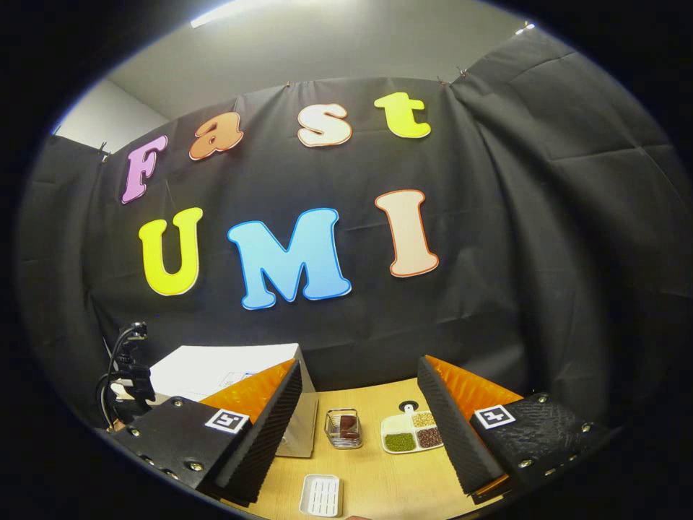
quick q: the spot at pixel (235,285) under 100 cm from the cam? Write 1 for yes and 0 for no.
1
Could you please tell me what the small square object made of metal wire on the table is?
It is a small wire basket with something dark brown inside.
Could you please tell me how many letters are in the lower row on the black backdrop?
Three letters
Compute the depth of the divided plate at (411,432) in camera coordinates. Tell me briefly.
Estimated at 36.5 cm.
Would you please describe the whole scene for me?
A gripper with two black and orange fingers reaches over a light wooden table in front of a black cloth backdrop decorated with colourful letters. On the table are a white box-like object, a small wire container, a divided dish holding small grains or beans, and a white ribbed tray.
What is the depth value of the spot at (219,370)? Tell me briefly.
Looks like 41.5 cm.
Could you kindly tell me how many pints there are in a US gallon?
Eight pints
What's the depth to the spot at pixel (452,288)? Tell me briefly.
About 70.8 cm.
